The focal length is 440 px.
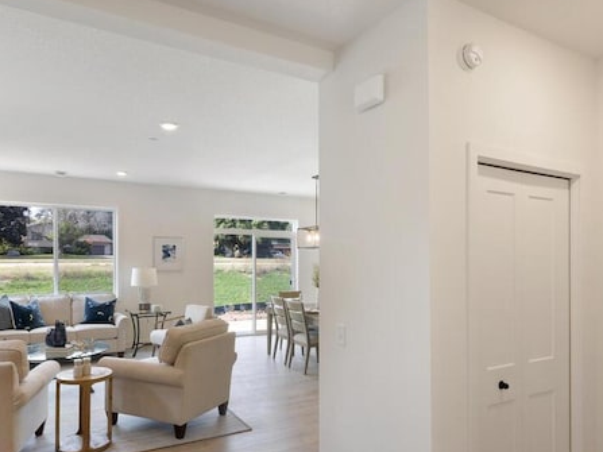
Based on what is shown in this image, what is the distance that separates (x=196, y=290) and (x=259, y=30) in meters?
6.53

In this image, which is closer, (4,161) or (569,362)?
(569,362)

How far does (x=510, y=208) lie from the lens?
2.29m

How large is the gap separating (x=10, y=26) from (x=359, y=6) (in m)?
1.92

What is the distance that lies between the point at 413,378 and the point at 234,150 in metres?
3.89

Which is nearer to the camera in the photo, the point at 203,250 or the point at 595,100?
the point at 595,100

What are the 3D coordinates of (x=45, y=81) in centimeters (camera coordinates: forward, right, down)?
(327, -186, -104)

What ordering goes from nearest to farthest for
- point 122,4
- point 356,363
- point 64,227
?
1. point 122,4
2. point 356,363
3. point 64,227

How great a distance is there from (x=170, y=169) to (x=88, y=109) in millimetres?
2595

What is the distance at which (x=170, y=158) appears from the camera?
577 cm

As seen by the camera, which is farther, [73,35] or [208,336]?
[208,336]

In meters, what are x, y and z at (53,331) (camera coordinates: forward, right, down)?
(4.81, -2.72, 1.16)

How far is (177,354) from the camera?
3784 mm

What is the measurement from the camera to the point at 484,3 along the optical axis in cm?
212

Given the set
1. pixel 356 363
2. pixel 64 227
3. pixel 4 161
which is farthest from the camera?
pixel 64 227

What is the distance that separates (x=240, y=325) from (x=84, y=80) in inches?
249

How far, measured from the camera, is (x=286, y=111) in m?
3.89

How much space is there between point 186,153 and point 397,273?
3.98m

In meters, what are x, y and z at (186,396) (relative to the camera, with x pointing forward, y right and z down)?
(3.72, -0.97, 1.45)

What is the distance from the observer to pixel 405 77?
212 cm

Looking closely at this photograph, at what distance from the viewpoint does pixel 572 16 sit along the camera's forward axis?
2223 mm

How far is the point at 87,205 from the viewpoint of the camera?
736cm

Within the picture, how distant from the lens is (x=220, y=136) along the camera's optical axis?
15.5 ft
